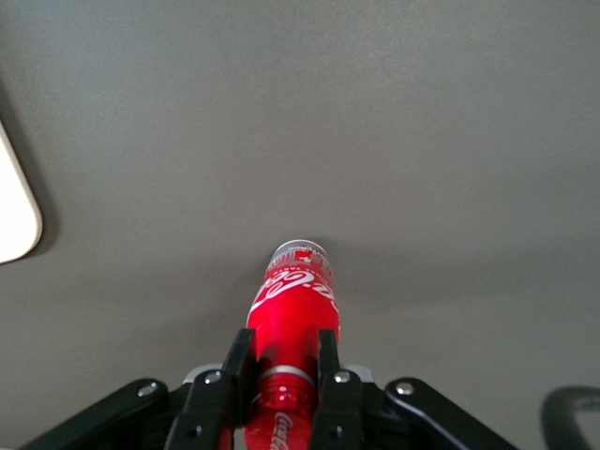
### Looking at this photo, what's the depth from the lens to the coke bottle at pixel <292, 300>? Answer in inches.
6.7in, roughly.

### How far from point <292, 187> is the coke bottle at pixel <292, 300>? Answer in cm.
Just about 14.7cm.

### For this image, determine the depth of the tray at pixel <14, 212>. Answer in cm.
Estimated at 29.8cm.

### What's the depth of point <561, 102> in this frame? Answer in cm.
Approximately 29.2cm.

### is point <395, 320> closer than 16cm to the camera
no

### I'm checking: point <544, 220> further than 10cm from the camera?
yes

